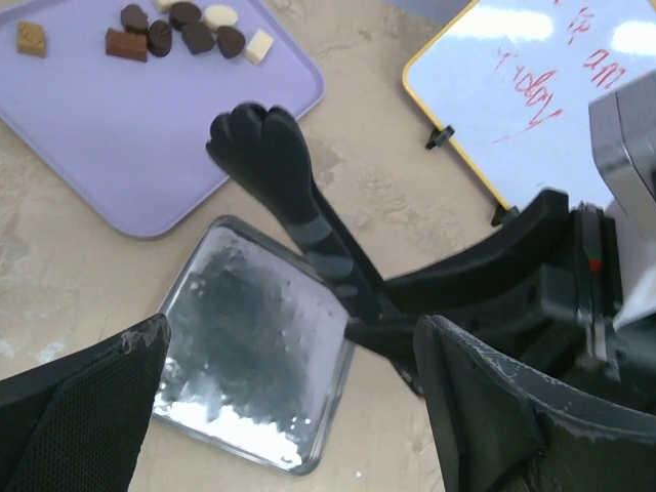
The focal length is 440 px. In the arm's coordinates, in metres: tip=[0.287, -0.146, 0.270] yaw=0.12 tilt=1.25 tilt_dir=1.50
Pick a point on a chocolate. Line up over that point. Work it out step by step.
Chocolate: at (232, 38)
Where the gripper would land: (152, 380)
Error right in the picture ≈ 0.028 m
Error up in the picture ≈ 0.345 m
Picture right, in the arm's axes = (cos(yaw), sin(yaw)) = (cos(0.12), sin(0.12)) = (0.993, 0.120)
Picture up, in the arm's axes = (-sin(yaw), cos(yaw)) = (-0.120, 0.993)
Move = error right × picture right + error up × picture up = 0.028 × (0.993, 0.120) + 0.345 × (-0.120, 0.993) = (-0.014, 0.346) m
Target = tip + move = (0.287, -0.146) + (-0.014, 0.346) = (0.273, 0.200) m
Length of the move = √((-0.014)² + 0.346²) = 0.346 m
Lined up before the move (within 0.02 m)? 0.346 ≥ 0.02, so no
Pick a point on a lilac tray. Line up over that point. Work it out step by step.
Lilac tray: at (111, 115)
Where the gripper would land: (152, 380)
Error right in the picture ≈ -0.068 m
Error up in the picture ≈ 0.224 m
Picture right, in the arm's axes = (cos(yaw), sin(yaw)) = (cos(0.12), sin(0.12)) = (0.993, 0.120)
Picture up, in the arm's axes = (-sin(yaw), cos(yaw)) = (-0.120, 0.993)
Move = error right × picture right + error up × picture up = -0.068 × (0.993, 0.120) + 0.224 × (-0.120, 0.993) = (-0.094, 0.214) m
Target = tip + move = (0.287, -0.146) + (-0.094, 0.214) = (0.193, 0.068) m
Length of the move = √((-0.094)² + 0.214²) = 0.234 m
Lined up before the move (within 0.02 m)? 0.234 ≥ 0.02, so no
